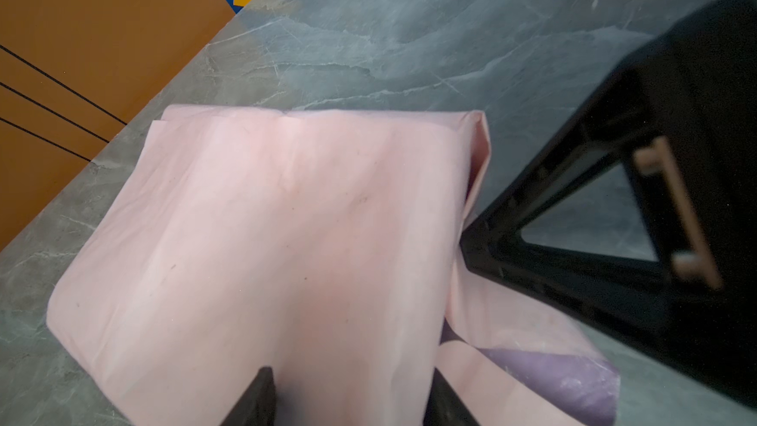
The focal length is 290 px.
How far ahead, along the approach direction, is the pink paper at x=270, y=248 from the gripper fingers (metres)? about 0.037 meters
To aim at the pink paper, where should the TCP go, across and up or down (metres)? left: 0.031 meters; up: 0.026 meters
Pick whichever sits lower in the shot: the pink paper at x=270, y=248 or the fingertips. the fingertips
